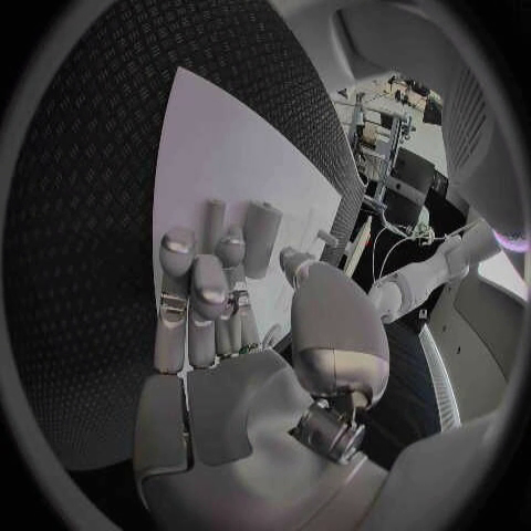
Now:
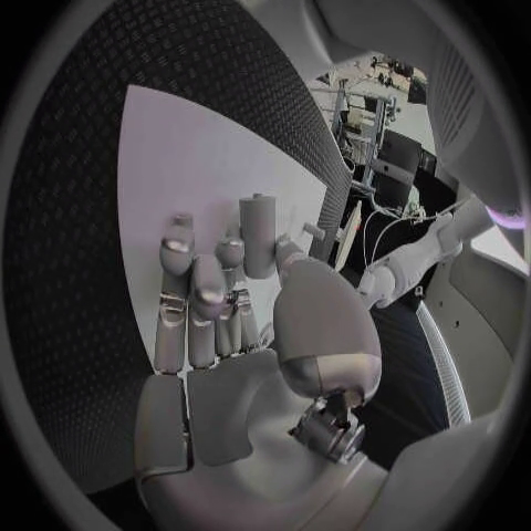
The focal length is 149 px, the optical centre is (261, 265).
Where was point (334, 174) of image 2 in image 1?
[348, 185]
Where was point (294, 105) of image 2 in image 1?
[318, 115]
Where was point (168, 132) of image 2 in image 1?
[209, 120]
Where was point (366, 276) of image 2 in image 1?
[374, 289]
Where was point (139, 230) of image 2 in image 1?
[171, 207]
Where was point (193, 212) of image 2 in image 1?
[225, 200]
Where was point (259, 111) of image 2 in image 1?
[288, 116]
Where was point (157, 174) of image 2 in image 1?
[195, 156]
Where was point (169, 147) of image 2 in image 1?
[208, 134]
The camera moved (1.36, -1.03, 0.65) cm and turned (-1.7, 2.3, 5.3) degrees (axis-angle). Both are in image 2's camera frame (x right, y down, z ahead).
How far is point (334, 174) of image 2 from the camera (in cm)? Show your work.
In image 1: (348, 185)
Lens distortion: too large to triangulate
Depth ≈ 35.3 cm
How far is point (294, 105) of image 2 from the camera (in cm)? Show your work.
In image 1: (318, 115)
Lens distortion: too large to triangulate
Depth ≈ 14.8 cm
